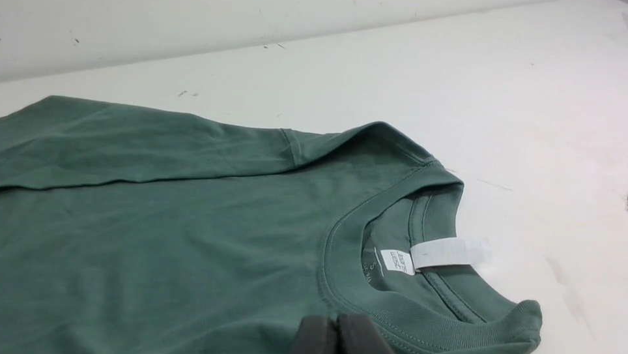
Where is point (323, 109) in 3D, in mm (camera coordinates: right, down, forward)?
(9, -64, 564)

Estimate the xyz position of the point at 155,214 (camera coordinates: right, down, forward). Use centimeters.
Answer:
(-11.7, 2.8, 43.6)

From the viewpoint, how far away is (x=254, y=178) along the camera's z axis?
0.467 meters

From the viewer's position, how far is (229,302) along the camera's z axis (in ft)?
1.126

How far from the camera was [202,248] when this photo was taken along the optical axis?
395 millimetres

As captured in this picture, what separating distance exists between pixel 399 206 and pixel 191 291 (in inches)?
5.88

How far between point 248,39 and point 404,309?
52.6cm

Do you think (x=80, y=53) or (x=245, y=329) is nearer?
(x=245, y=329)

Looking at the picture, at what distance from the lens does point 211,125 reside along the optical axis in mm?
523

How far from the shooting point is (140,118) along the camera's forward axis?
0.534 metres

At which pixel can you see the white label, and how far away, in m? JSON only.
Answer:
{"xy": [448, 253], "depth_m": 0.348}

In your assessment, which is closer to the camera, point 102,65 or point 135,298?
point 135,298

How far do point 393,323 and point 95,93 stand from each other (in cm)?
48.3

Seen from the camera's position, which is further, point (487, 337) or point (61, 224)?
point (61, 224)

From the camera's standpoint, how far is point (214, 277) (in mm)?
367

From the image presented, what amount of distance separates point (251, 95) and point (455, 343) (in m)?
0.385

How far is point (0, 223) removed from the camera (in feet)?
1.462

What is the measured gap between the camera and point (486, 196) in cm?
41.0
